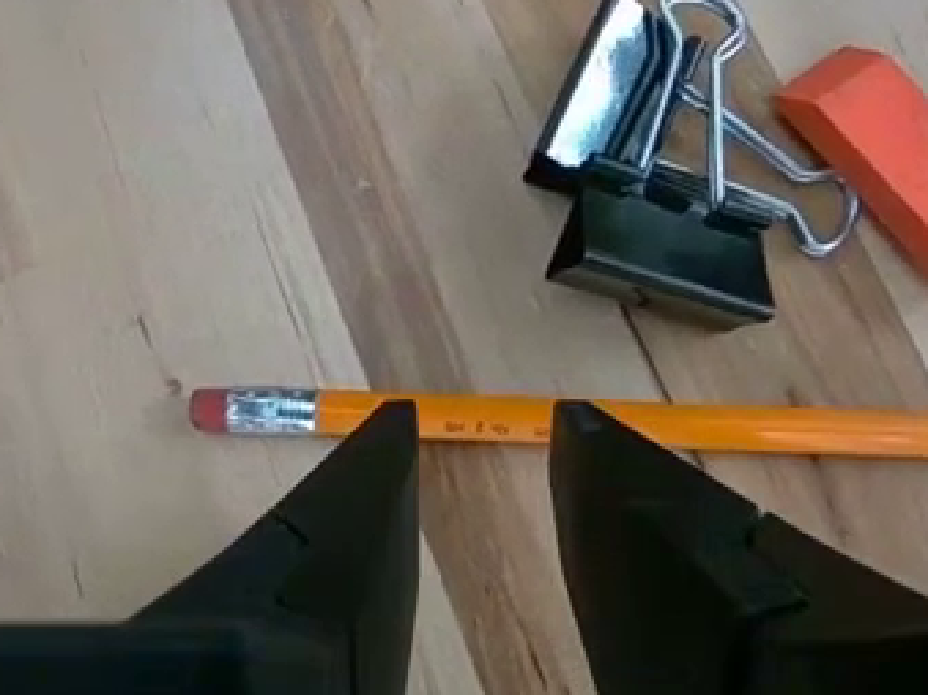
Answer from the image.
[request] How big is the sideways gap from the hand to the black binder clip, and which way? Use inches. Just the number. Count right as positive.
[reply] +1
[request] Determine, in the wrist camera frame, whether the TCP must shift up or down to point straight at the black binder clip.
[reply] up
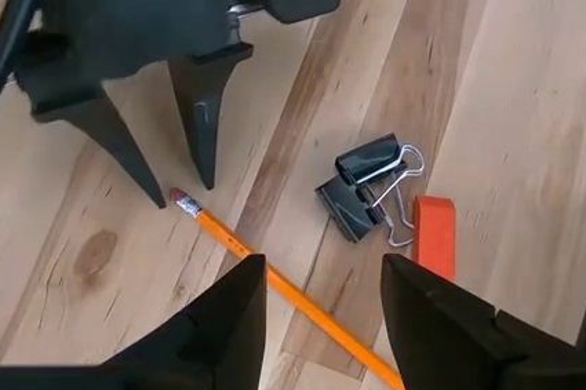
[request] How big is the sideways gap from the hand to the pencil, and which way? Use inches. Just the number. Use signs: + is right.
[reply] -2
